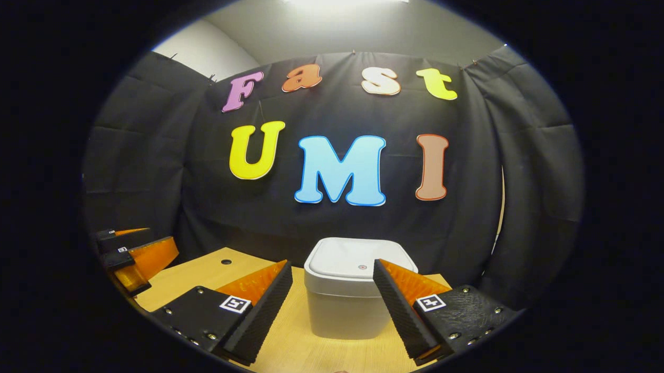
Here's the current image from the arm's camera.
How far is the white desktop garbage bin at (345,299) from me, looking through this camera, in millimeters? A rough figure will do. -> I'd say 213 millimeters.
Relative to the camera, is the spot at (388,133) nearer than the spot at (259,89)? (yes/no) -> Yes
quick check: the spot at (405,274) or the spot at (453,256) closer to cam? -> The spot at (405,274) sits closer.
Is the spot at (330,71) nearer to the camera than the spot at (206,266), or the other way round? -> The spot at (206,266) is closer.
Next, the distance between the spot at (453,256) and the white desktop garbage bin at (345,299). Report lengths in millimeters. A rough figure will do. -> 666 millimeters
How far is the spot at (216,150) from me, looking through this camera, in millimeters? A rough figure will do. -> Somewhere near 734 millimeters.
